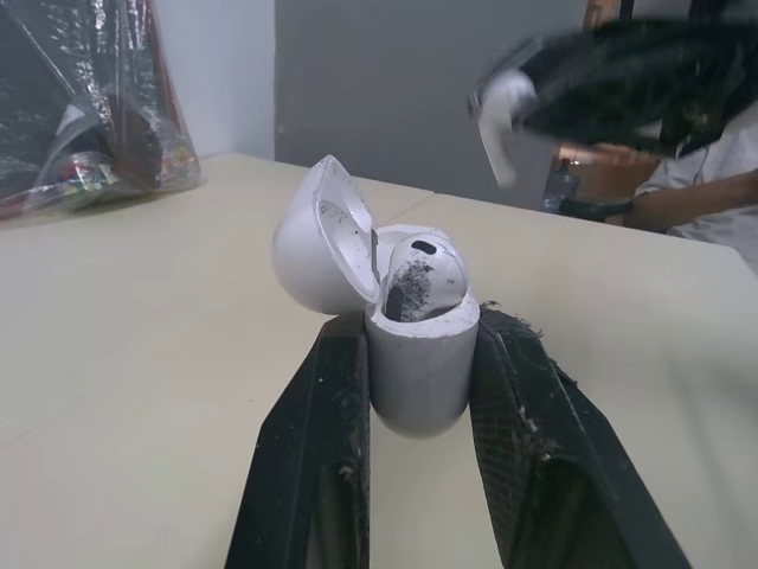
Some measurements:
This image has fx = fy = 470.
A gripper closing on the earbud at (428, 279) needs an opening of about 14 mm.
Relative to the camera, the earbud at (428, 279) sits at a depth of 80 mm.
